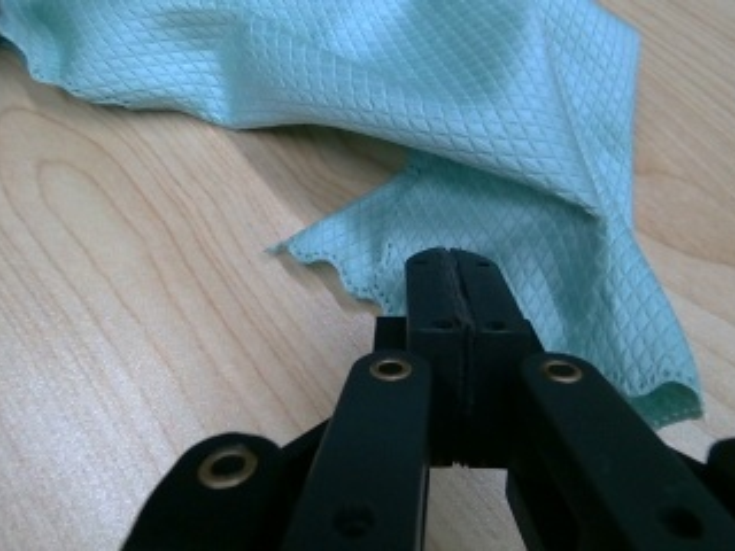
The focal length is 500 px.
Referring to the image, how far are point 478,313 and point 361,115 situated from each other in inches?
2.32

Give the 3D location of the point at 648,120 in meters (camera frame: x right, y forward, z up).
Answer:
(0.085, 0.144, 0.047)

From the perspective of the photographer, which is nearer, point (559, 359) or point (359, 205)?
point (559, 359)

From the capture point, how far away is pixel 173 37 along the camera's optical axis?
137 mm

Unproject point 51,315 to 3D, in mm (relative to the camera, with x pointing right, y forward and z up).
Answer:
(-69, 115, -9)

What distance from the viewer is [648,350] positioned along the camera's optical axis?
8.6cm

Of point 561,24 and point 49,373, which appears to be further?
point 561,24

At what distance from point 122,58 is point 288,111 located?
4.8 centimetres

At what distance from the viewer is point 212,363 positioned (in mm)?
111

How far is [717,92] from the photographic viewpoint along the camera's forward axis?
150 mm

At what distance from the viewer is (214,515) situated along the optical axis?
2.08 inches

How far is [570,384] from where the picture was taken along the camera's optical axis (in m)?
0.066

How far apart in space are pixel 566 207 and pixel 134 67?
0.115 m

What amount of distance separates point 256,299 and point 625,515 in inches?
3.51

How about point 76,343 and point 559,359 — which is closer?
point 559,359

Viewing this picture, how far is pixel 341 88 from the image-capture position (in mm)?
117

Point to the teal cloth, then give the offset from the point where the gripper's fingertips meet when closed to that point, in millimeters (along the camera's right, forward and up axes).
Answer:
(403, 104), offset (-9, 4, 46)

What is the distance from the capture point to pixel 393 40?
0.141 meters
